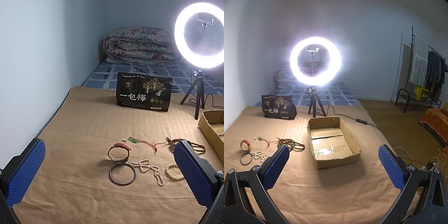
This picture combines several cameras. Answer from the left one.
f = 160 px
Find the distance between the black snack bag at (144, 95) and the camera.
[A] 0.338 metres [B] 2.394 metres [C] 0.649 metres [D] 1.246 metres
[C]
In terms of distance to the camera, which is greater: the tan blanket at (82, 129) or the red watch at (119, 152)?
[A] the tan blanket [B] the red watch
[A]
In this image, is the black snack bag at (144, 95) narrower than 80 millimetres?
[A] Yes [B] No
[B]
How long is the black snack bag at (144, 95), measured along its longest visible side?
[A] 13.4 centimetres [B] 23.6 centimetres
[B]
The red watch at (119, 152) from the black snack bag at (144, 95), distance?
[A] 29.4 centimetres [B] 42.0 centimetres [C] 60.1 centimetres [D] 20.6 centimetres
[A]
